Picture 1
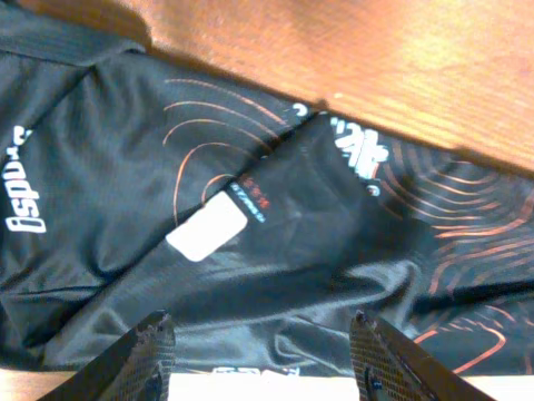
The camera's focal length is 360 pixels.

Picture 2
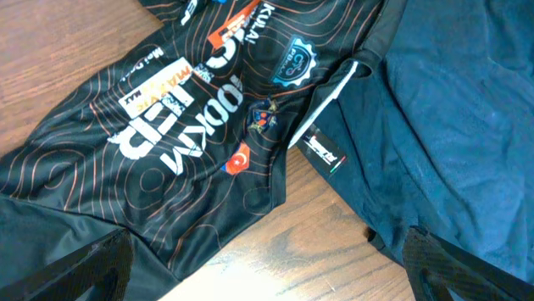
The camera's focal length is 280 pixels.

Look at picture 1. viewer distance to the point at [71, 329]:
0.15 metres
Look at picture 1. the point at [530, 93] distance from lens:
0.22 metres
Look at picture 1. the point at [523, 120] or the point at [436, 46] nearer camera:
The point at [436, 46]
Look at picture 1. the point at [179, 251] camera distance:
0.16 metres
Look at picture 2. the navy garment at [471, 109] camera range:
0.26 metres
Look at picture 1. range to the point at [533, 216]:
0.26 metres
